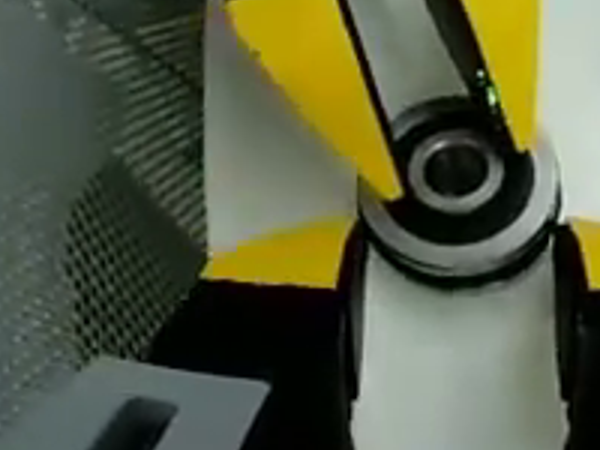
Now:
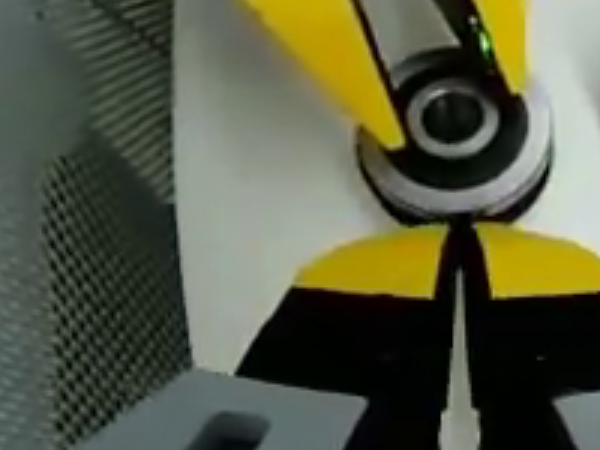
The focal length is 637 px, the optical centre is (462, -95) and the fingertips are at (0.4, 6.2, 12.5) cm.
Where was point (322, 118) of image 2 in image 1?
[326, 165]
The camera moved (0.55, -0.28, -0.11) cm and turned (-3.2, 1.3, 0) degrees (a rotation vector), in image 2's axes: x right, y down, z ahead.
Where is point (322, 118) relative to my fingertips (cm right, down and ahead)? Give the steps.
In image 1: (326, 165)
Lens distortion: too large to triangulate
Depth ≈ 15.2 cm
Right of the camera ≈ -3.5 cm
Down from the camera ≈ 5.4 cm
From the fingertips = (right, down, depth) − fingertips = (-3.5, 5.4, 15.2) − (0.4, 6.2, 12.5) = (-3.9, -0.8, 2.7) cm
Between the fingers? no
